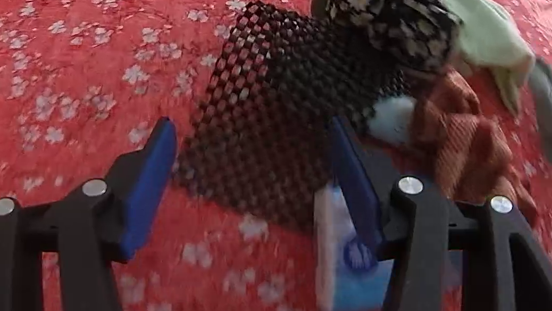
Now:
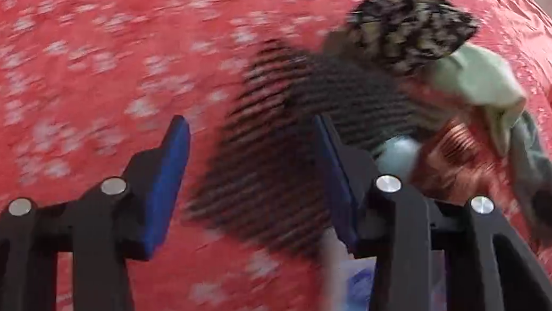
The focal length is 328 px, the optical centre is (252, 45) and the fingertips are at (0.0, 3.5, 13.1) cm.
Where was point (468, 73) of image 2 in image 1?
[467, 30]
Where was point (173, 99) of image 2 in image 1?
[165, 65]
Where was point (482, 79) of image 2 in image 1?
[483, 36]
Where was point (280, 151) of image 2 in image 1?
[271, 110]
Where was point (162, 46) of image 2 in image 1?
[156, 18]
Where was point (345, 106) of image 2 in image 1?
[334, 65]
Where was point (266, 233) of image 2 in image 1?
[257, 195]
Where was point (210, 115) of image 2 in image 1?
[201, 78]
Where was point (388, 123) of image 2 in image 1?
[380, 81]
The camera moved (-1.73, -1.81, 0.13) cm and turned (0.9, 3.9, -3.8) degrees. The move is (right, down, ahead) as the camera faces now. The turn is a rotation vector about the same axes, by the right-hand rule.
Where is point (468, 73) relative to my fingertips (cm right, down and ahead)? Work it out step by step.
In image 1: (467, 30)
Lens distortion: significant, but it mostly cancels in the depth
With the camera's turn undone = (467, 30) rotated by (-0.9, -3.9, 3.8) degrees = (437, 49)
Disparity in x = 437 - 468 = -31 px
Pixels from centre = 437 - 252 = 185 px
Depth = (focal length * move right - pixels from centre * move ahead) / disparity = (328 * (-1.73) - 185 * 0.13) / (-31) = (-567.44 - 24.05) / (-31) = -591.49 / (-31) = 19.1 cm
Right of the camera ≈ 14.9 cm
Down from the camera ≈ 1.9 cm
Offset = (right, down, depth) - fingertips = (14.9, 1.9, 19.1) - (0.0, 3.5, 13.1) = (14.9, -1.6, 6.0) cm
Would closing now pinch that exact spot? no
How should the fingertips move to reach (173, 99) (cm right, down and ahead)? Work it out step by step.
In image 1: (165, 65)
Lens distortion: small
With the camera's turn undone = (165, 65) rotated by (-0.9, -3.9, 3.8) degrees = (139, 64)
Disparity in y = 64 - 99 = -35 px
Pixels from centre = 64 - 45 = 19 px
Depth = (focal length * move down - pixels from centre * move ahead) / disparity = (328 * (-1.81) - 19 * 0.13) / (-35) = (-593.68 - 2.47) / (-35) = -596.15 / (-35) = 17.0 cm
Right of the camera ≈ -4.3 cm
Down from the camera ≈ 2.9 cm
Offset = (right, down, depth) - fingertips = (-4.3, 2.9, 17.0) - (0.0, 3.5, 13.1) = (-4.3, -0.6, 3.9) cm
Would closing now pinch that exact spot? no
